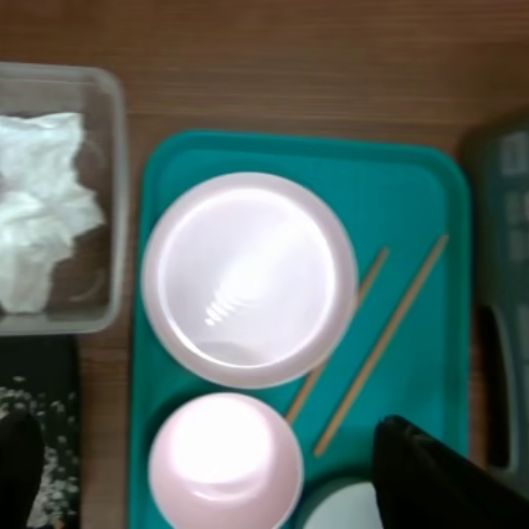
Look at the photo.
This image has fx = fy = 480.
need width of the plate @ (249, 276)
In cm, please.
19.2 cm
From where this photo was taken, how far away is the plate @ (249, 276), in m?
0.431 m
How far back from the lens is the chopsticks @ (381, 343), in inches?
17.4 in
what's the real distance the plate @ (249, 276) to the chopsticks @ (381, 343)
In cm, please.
13.8 cm
